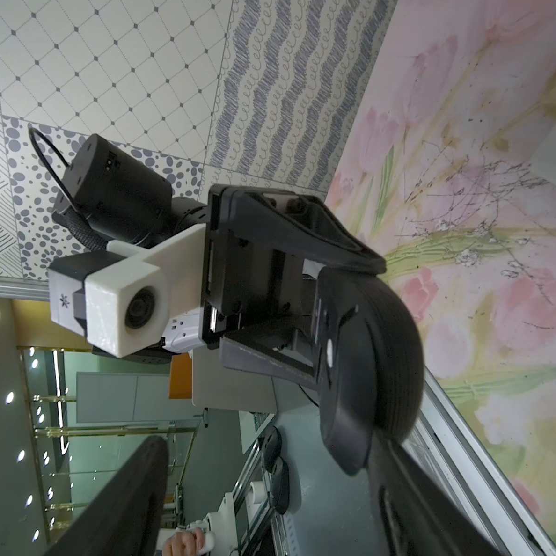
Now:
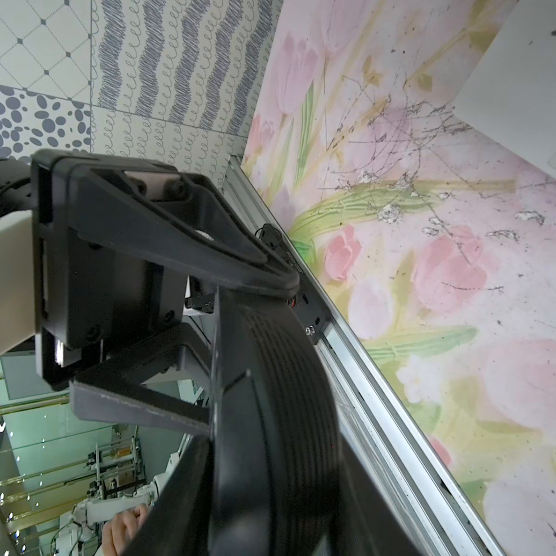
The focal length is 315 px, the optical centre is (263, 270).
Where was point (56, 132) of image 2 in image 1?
[175, 184]
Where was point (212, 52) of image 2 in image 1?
[303, 123]
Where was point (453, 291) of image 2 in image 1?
[535, 330]
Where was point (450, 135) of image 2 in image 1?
[527, 189]
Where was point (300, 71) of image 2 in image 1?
[381, 137]
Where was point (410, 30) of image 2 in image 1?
[486, 103]
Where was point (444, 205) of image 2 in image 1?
[523, 250]
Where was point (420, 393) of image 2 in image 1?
[502, 434]
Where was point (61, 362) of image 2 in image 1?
[213, 329]
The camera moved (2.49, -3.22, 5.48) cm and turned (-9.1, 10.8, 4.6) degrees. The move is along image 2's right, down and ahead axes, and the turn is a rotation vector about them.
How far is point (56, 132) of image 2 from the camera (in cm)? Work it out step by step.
Match in image 1: (175, 184)
Lens distortion: small, but non-square pixels can throw off triangulation
Estimated depth ≈ 50.9 cm
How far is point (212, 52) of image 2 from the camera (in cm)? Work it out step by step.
Match in image 1: (303, 123)
Lens distortion: small, but non-square pixels can throw off triangulation
Estimated depth ≈ 52.7 cm
